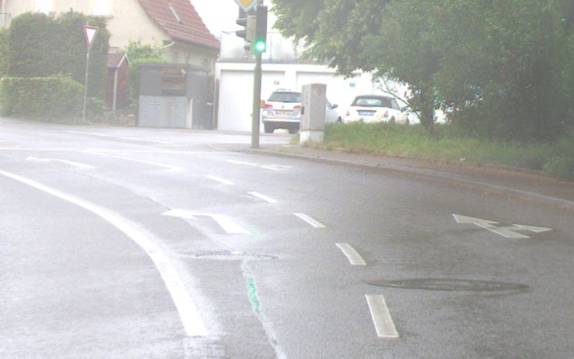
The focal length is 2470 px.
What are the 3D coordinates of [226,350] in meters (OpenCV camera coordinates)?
(-0.35, 0.97, 14.14)

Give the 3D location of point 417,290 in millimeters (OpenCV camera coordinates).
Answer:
(961, 812, 18219)

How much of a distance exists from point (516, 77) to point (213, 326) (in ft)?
117

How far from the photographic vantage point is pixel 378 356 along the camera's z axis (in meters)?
13.7

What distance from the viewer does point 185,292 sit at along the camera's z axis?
17.6 m

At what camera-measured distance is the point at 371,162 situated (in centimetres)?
4680

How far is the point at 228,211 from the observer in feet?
93.7

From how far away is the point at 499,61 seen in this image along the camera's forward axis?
168ft

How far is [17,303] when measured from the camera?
17.2 meters

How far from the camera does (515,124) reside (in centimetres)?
5106

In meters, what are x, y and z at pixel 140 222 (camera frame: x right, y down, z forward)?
(-1.57, 0.45, 26.54)

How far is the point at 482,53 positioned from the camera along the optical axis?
2031 inches

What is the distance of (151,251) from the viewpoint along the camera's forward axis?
21577mm
